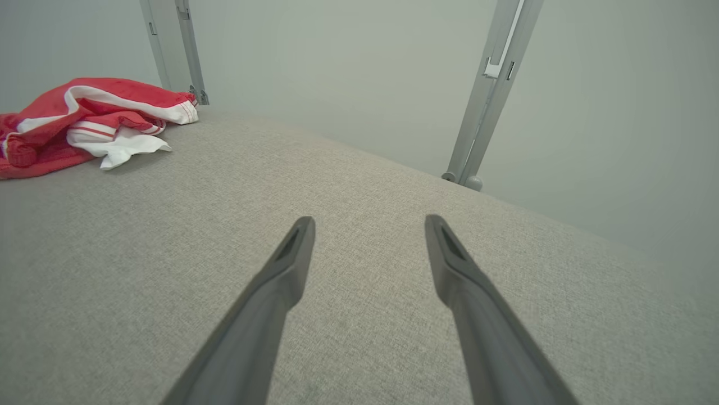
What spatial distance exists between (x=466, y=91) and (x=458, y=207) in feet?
1.18

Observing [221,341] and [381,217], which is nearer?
[221,341]

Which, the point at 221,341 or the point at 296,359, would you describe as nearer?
the point at 221,341

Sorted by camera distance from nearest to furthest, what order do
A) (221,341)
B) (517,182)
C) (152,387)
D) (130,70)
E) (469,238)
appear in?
(221,341)
(152,387)
(469,238)
(517,182)
(130,70)

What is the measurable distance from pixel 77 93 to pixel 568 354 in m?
0.59

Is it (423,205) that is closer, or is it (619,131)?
(423,205)

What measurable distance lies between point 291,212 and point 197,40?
3.131ft

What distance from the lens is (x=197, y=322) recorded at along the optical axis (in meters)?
0.19

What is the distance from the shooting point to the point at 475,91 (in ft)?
1.86

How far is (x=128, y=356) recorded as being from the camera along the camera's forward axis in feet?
0.56

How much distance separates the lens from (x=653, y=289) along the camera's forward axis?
255 mm

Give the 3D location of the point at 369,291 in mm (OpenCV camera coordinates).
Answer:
(9, 72, 220)

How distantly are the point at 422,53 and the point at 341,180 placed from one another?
15.91 inches

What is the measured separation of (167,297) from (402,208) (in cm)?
23.2

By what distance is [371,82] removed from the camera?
670 millimetres

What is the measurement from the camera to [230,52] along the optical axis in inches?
33.85

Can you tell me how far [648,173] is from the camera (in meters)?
0.48

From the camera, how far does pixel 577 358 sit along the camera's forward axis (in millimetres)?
192

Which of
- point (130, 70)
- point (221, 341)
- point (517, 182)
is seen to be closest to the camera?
point (221, 341)

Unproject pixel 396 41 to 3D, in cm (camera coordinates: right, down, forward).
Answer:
(8.4, -35.0, 59.9)

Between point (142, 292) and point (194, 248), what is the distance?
0.05 m

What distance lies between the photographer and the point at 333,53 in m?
0.69

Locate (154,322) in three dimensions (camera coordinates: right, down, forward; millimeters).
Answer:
(-142, 84, 188)
